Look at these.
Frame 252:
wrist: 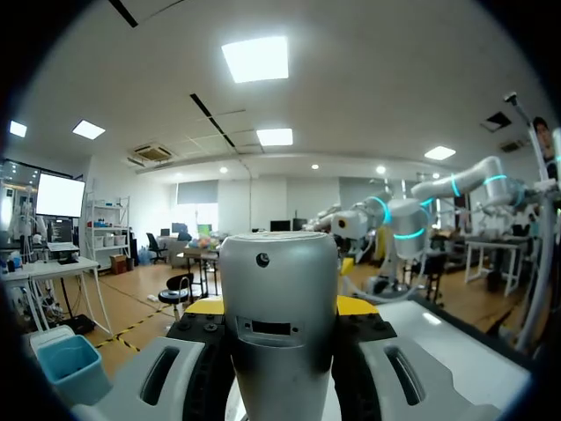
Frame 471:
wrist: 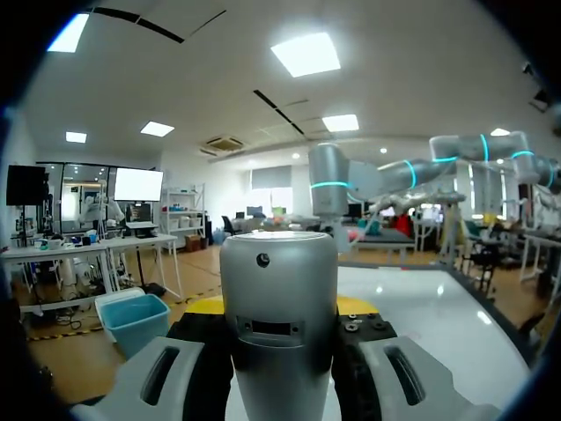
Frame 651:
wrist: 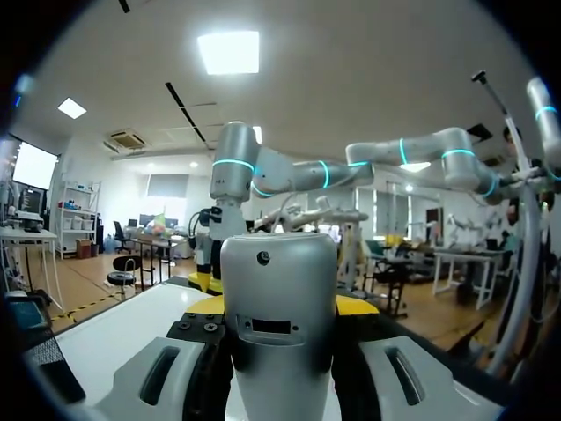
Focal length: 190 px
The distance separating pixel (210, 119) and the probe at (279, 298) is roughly 3.18 m.
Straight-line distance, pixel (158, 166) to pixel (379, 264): 5.56 m.
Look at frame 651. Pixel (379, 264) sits 2.51 m from the camera.
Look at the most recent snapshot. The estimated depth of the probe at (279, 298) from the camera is 0.06 m.
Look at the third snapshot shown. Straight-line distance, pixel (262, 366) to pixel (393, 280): 2.45 m.
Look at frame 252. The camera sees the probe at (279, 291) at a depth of 0.06 m.
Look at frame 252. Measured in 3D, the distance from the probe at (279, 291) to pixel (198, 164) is 4.52 m.
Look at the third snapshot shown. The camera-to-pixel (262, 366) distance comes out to 0.06 m.
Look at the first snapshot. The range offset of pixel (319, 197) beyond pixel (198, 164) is 1.03 m.
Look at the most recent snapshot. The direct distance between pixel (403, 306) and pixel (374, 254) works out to 0.96 m.
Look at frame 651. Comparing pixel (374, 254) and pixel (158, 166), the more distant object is pixel (158, 166).
